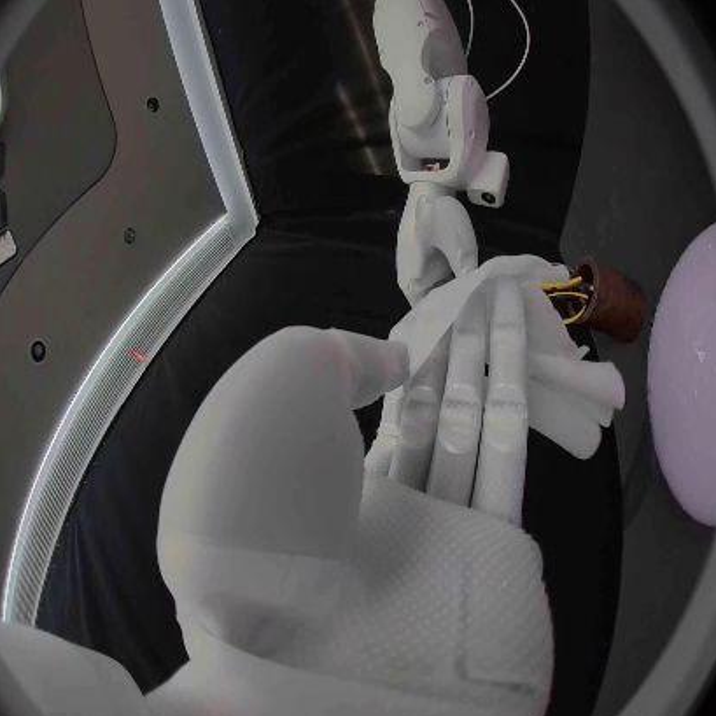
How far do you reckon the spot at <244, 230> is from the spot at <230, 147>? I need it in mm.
Estimated: 410mm.
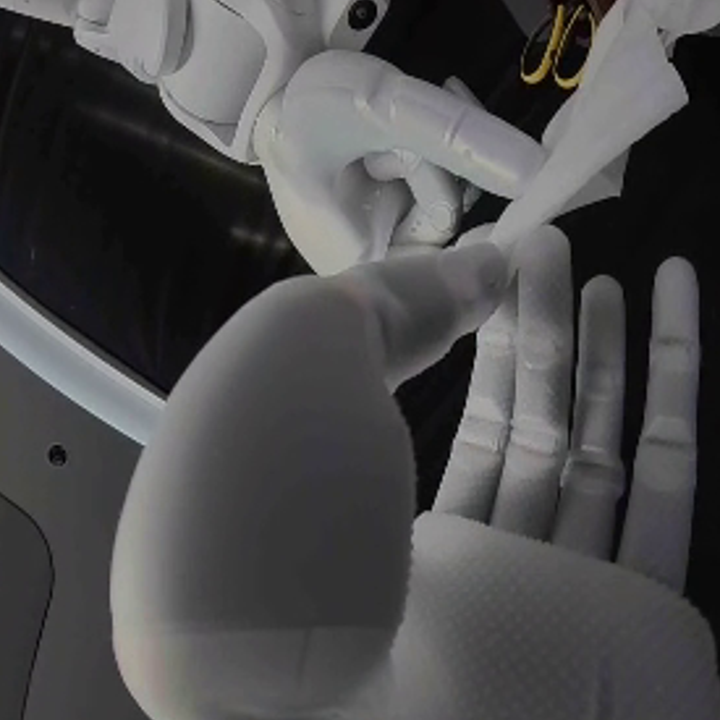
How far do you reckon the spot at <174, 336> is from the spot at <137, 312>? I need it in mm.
Estimated: 165mm.
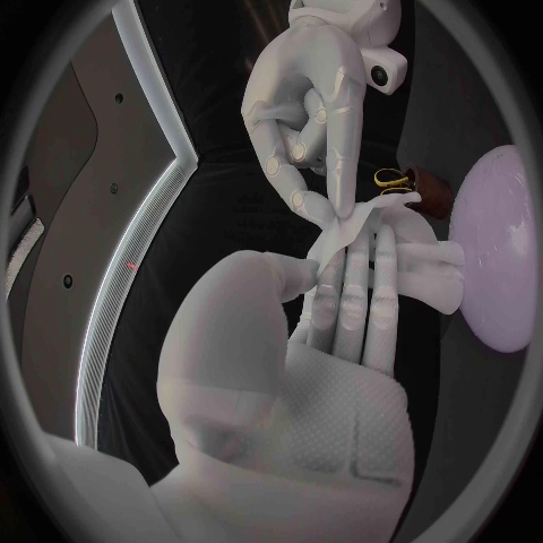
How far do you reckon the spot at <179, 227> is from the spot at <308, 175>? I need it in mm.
Estimated: 887mm.
